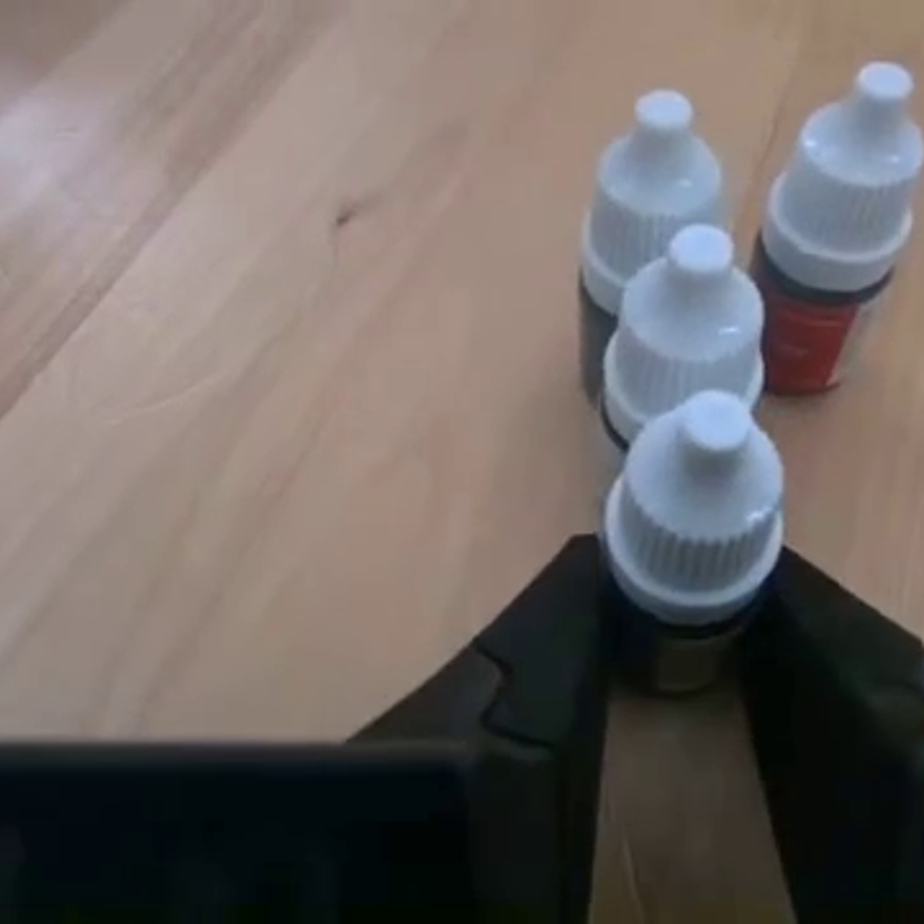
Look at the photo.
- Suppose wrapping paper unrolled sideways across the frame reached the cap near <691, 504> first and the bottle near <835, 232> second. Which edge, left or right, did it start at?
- Left
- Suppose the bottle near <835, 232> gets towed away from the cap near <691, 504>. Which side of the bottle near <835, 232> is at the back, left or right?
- Left
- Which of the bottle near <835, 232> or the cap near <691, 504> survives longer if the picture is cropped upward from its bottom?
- The bottle
